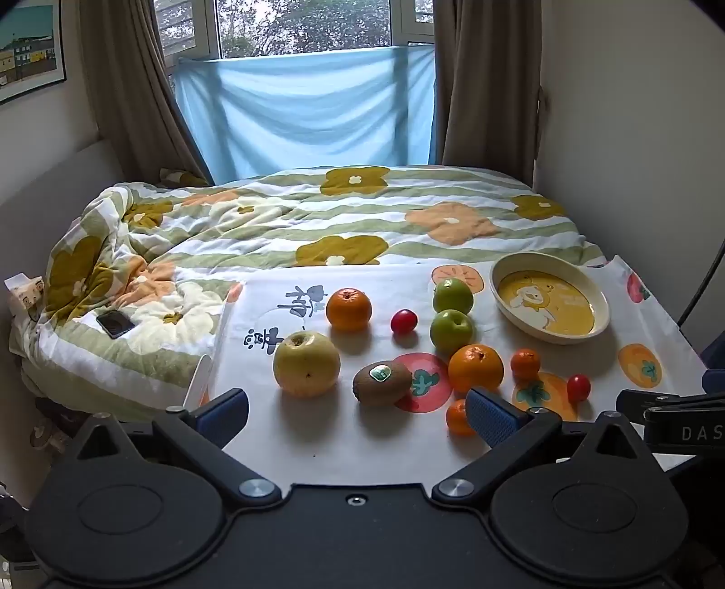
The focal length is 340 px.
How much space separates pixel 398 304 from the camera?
0.475m

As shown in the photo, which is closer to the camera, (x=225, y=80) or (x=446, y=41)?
(x=446, y=41)

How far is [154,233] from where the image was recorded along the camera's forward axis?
3.328ft

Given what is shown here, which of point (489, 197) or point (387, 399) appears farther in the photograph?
point (489, 197)

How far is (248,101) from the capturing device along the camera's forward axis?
1.385m

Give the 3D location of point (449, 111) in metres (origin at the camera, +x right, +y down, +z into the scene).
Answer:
(0.435, -0.953, 1.339)

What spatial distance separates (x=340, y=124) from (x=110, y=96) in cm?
124.2

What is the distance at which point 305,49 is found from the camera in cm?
125.1

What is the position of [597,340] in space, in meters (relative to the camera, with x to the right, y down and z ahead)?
(0.349, 0.038, 0.400)

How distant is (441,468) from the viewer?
296 millimetres

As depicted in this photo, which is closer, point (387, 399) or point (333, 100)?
point (387, 399)

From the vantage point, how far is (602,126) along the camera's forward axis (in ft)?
2.821

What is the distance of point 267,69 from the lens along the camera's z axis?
1.285 m

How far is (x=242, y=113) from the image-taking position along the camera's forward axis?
142.0 cm

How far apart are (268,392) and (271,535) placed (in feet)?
1.109

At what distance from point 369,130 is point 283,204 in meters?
0.728

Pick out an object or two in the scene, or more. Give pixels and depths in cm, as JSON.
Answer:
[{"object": "kiwi", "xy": [382, 382], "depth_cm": 33.4}, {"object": "phone", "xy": [115, 323], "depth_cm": 74.6}, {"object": "flowered quilt", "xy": [317, 212], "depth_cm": 112.3}]

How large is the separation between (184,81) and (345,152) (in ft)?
3.152
